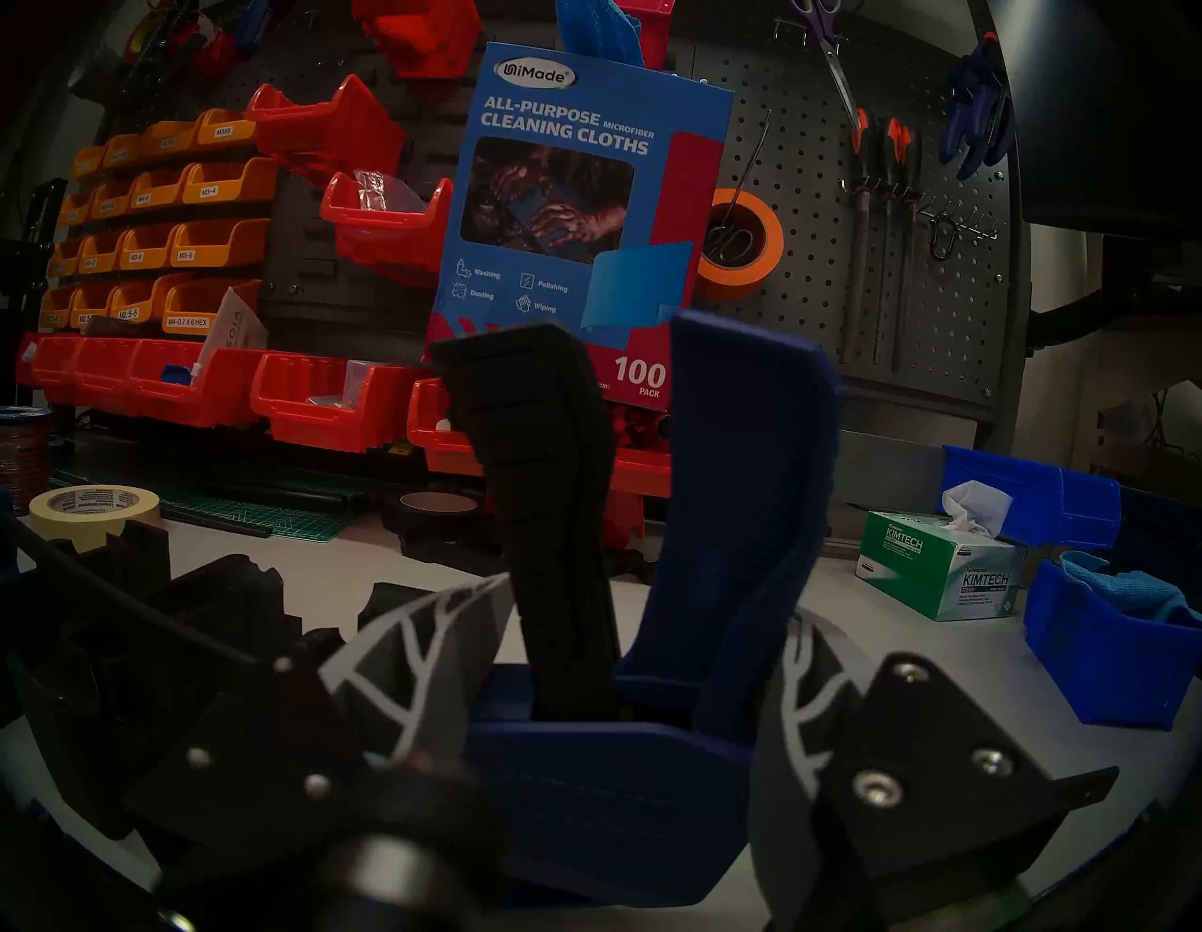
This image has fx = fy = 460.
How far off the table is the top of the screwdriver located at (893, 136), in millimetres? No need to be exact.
523 millimetres.
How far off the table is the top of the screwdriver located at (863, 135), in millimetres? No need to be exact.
508 millimetres.
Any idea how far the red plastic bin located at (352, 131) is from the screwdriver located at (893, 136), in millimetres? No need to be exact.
590 millimetres.
